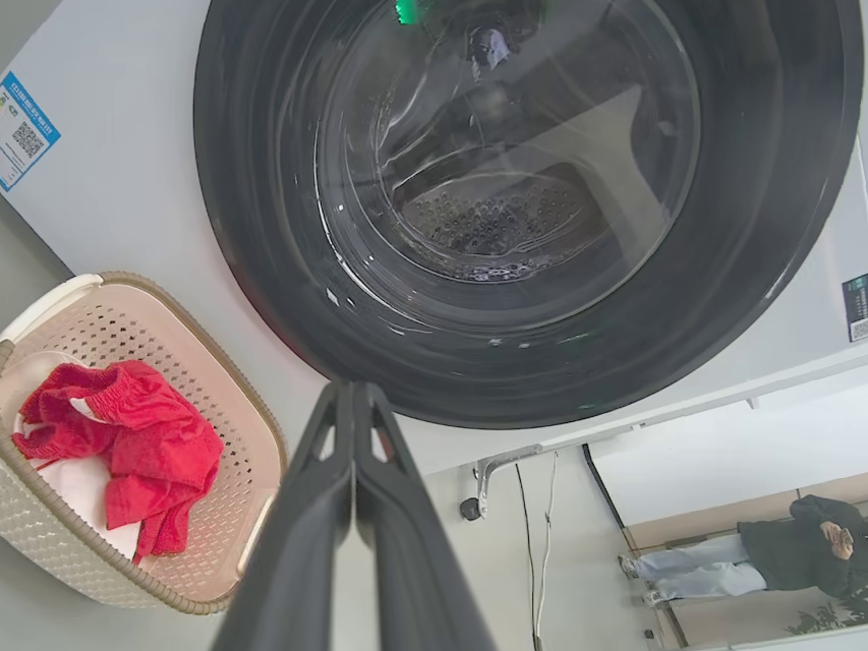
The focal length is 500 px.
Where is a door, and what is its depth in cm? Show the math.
Position in the image: (776, 213)
Opposite edges: (204, 193), (836, 193)
Size in the image = 836 - 204 = 632 px
Real size ≈ 44.1 cm
Distance from the camera = focal length × real size / size in the image = 500 × 44.1 / 632 = 34.9 cm
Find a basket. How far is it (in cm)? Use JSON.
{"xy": [2, 496], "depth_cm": 33.9}
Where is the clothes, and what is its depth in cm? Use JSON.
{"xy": [134, 452], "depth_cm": 42.3}
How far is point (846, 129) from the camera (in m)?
0.273
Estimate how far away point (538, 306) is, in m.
0.465
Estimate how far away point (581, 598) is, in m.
2.026
